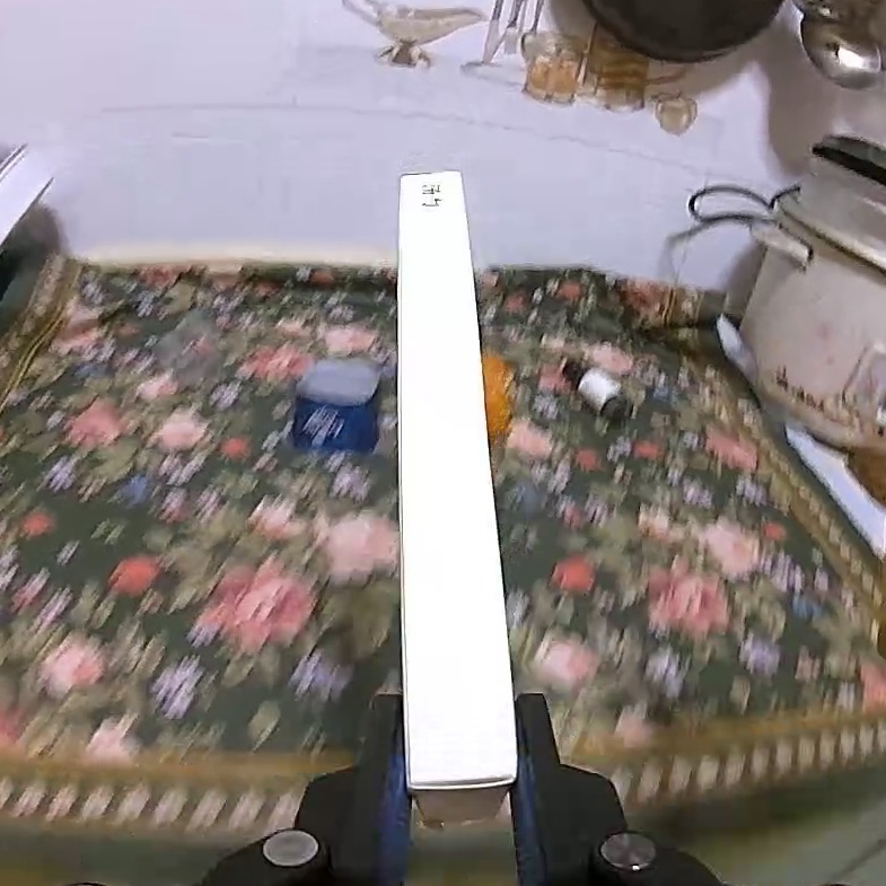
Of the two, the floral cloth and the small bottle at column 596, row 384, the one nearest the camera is the floral cloth.
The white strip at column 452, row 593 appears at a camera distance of eleven centimetres.
